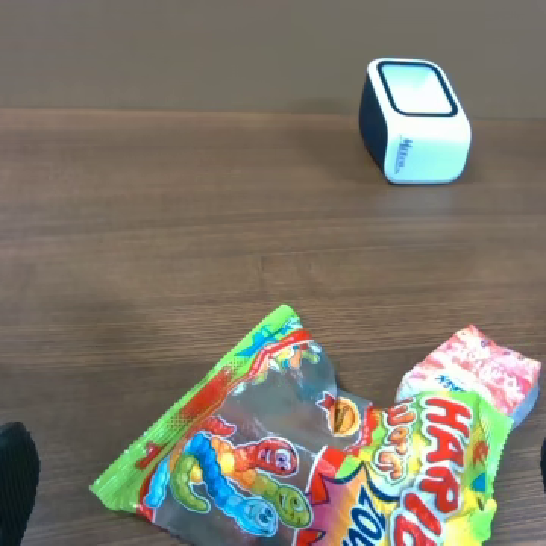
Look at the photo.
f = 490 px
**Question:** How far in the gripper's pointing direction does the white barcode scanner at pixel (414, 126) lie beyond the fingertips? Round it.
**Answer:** approximately 16 in

